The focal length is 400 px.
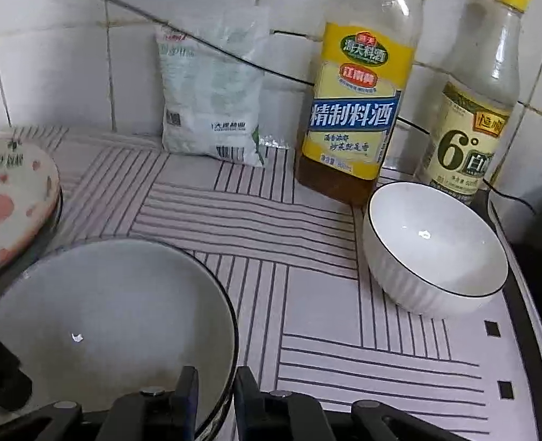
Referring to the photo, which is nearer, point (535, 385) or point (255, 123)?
point (535, 385)

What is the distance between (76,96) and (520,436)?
525 millimetres

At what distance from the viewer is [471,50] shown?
0.295 m

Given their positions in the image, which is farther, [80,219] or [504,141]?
[504,141]

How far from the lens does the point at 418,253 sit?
1.051ft

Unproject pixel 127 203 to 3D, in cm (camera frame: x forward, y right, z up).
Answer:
(33.1, -12.1, 1.6)

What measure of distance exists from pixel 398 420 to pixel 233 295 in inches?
7.96

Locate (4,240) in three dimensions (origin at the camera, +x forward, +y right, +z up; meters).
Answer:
(0.258, -0.200, -0.009)

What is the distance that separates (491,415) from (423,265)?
13.3 cm

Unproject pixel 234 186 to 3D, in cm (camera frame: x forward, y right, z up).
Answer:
(37.1, -3.3, 3.2)

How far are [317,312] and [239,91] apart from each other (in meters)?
0.204

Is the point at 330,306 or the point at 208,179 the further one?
the point at 208,179

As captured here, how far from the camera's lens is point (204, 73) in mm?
343

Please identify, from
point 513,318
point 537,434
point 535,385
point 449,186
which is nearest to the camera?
point 537,434

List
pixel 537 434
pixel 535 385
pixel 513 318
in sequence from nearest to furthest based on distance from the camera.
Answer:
pixel 537 434 → pixel 535 385 → pixel 513 318

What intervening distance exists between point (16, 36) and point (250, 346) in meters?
0.404

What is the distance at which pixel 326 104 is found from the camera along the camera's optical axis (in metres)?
0.334

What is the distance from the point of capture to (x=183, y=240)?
0.308 metres

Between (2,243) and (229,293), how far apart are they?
0.581ft

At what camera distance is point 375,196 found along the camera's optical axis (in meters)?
0.293

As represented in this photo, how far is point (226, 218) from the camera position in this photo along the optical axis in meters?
0.335

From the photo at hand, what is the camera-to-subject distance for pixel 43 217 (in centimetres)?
24.6

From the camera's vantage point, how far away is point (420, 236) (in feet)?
1.052
